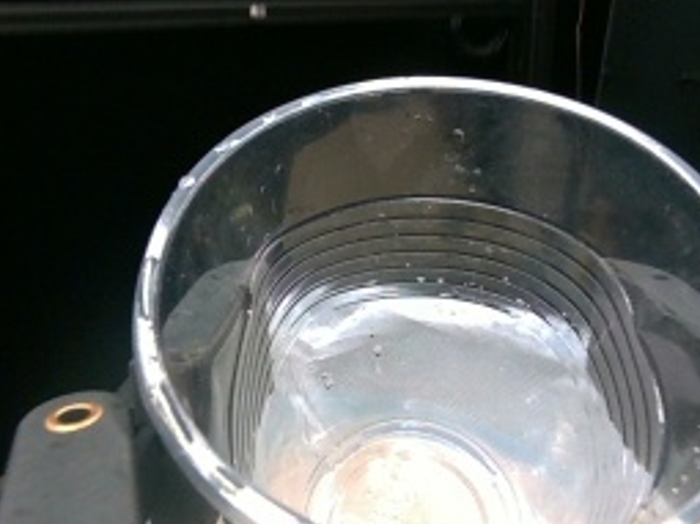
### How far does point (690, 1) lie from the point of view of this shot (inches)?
54.6

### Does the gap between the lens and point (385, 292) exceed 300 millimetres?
no

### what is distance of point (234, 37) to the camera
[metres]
0.939

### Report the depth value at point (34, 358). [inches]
36.0

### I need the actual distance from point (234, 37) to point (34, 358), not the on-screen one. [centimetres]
57.6

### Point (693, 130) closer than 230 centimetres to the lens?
yes

